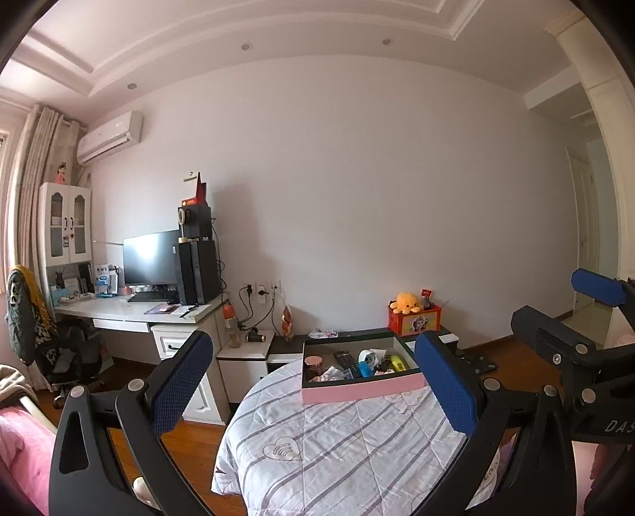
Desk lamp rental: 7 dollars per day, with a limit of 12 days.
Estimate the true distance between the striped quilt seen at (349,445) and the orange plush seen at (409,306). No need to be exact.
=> Straight-line distance, the striped quilt seen at (349,445) to the orange plush seen at (409,306): 1.2 m.
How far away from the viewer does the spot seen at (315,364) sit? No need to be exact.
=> The estimated depth of the spot seen at (315,364) from the camera is 0.6 m.
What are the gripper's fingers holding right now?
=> Nothing, they look empty.
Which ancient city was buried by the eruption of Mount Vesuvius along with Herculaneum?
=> Pompeii
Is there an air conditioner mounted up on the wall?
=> Yes, a white air conditioner is mounted high on the left side of the wall.
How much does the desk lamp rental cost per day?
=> 7 dollars
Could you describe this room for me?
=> It is a bedroom with pale walls, a wooden floor and a bed with a white, striped quilted cover. A box of assorted small items sits on the bed, and a desk with a monitor and tall black speakers stands to the left. Black gripper arms with blue pads reach into the foreground.
